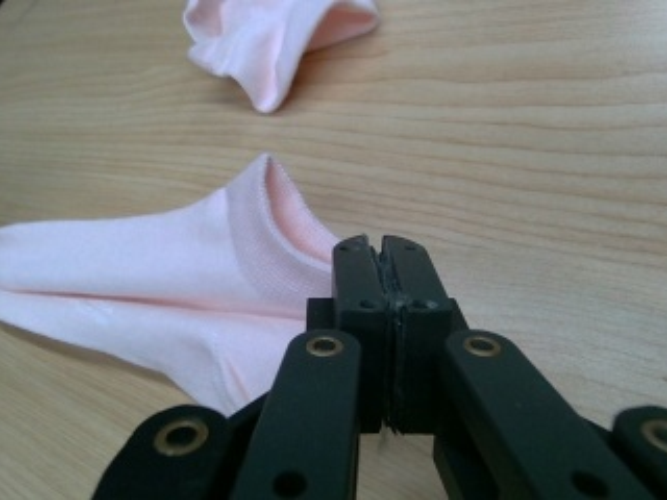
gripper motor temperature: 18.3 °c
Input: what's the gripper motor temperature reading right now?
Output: 18.3 °c
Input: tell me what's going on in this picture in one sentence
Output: a black gripper with its jaws together is at the open end of a pale pink sock lying on a wood-grain surface, with more pink fabric further back.
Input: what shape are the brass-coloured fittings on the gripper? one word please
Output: round
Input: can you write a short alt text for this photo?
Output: a black gripper next to pale pink socks on a wooden surface.
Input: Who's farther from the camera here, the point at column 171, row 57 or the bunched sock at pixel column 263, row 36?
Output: The point at column 171, row 57 is deeper.
